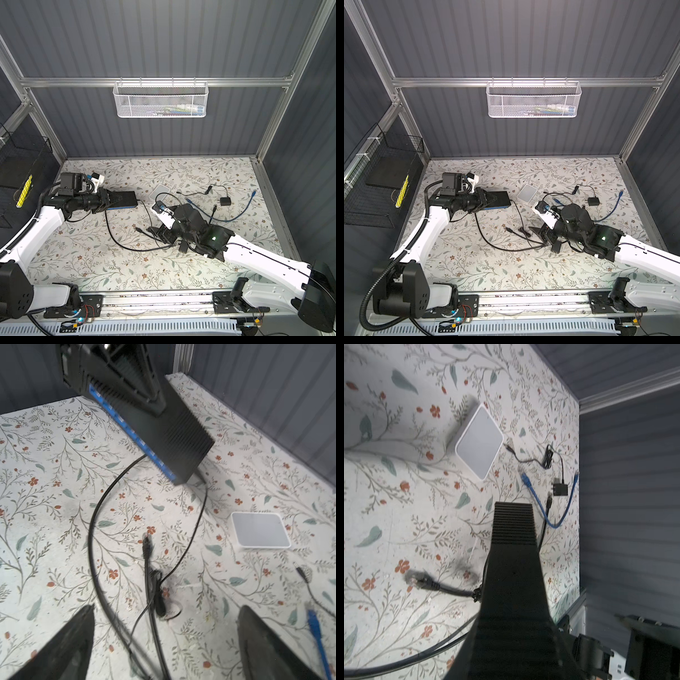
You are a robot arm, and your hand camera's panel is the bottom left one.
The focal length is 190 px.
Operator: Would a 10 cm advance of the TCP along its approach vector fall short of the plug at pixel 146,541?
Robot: Yes
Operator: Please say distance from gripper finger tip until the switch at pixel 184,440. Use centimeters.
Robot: 16.8
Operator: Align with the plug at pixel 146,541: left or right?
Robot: left
